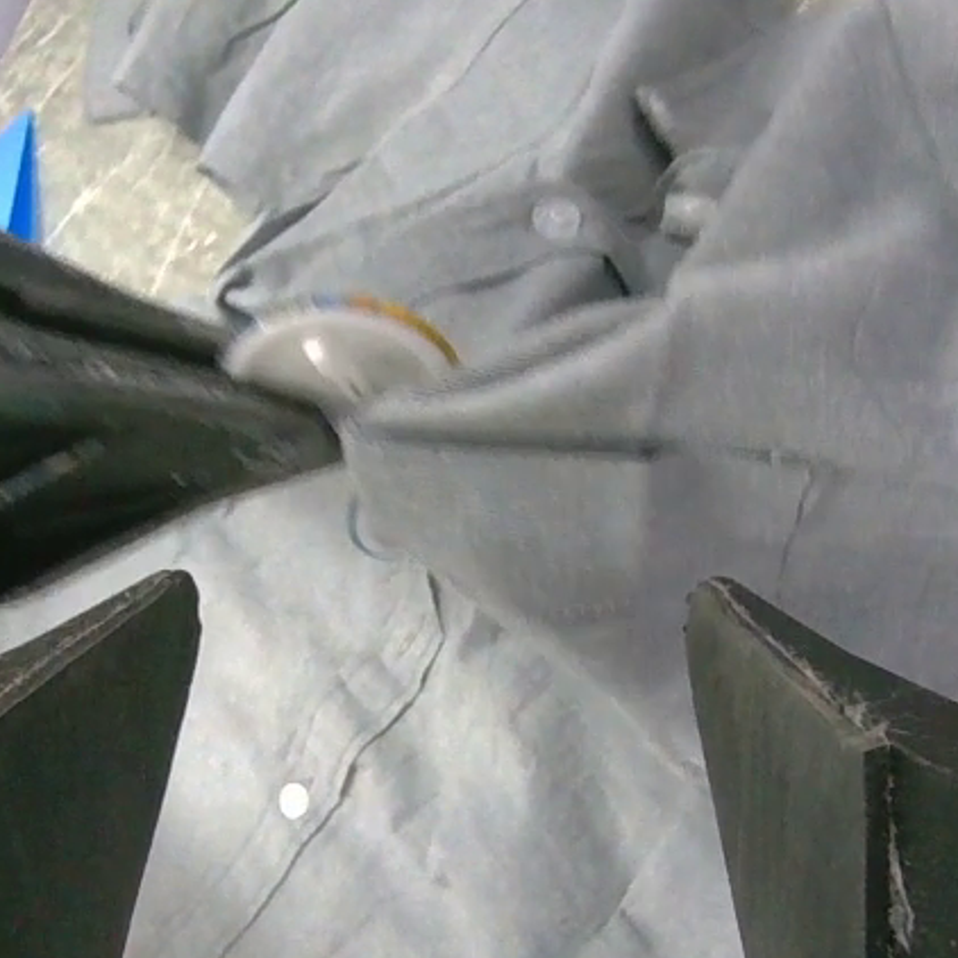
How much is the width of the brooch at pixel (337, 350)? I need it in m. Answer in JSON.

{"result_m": 0.018}

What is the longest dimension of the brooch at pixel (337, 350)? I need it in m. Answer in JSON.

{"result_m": 0.033}

